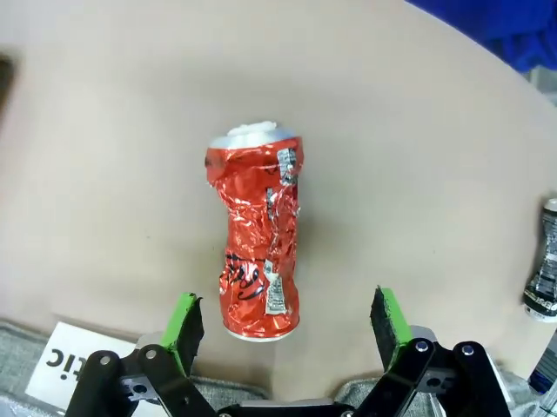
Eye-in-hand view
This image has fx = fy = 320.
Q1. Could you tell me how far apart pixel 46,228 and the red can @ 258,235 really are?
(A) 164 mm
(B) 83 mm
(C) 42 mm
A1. (A) 164 mm

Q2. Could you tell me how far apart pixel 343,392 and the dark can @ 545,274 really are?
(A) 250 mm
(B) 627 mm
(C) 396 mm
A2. (A) 250 mm

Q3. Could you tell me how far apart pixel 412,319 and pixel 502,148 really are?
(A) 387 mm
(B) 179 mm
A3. (B) 179 mm

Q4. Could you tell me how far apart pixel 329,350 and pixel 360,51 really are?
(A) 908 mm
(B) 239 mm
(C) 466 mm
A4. (B) 239 mm

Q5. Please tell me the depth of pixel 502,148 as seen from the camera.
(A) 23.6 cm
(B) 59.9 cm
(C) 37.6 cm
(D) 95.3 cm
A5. (A) 23.6 cm

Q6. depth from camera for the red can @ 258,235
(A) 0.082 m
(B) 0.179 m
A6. (B) 0.179 m

